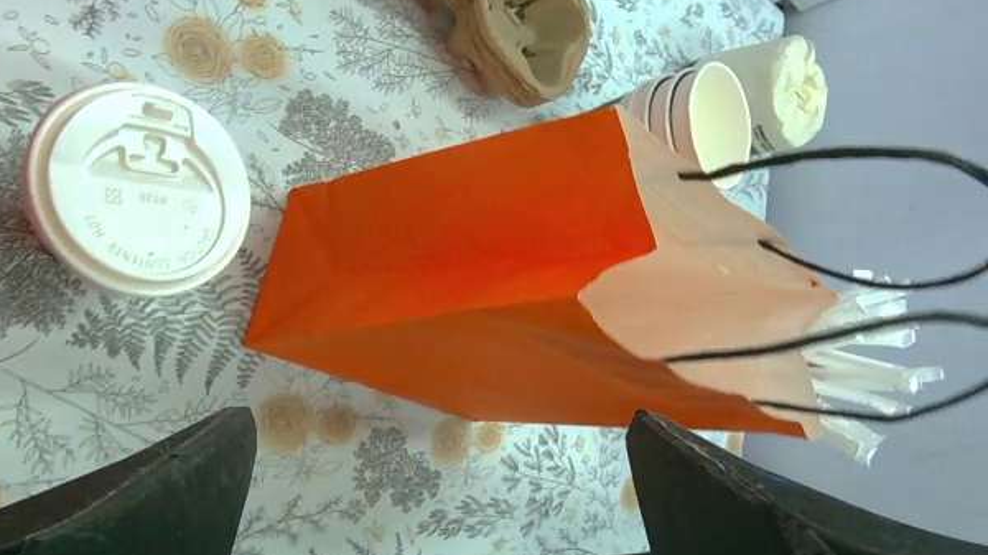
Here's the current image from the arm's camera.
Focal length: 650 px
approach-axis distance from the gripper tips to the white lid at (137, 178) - 0.140 metres
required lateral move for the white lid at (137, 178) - left
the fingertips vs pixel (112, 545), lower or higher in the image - higher
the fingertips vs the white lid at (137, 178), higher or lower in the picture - lower
